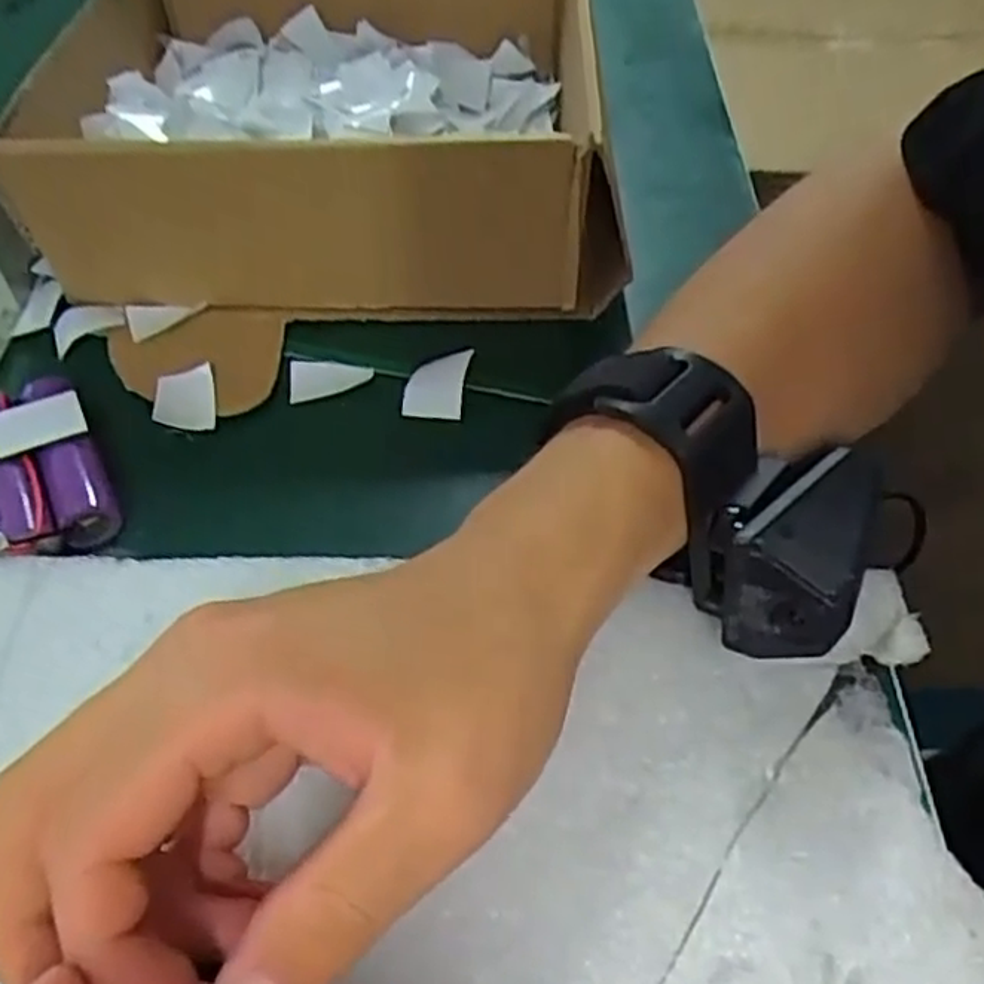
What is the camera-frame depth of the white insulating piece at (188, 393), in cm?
32.2
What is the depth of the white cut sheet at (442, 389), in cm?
32.8
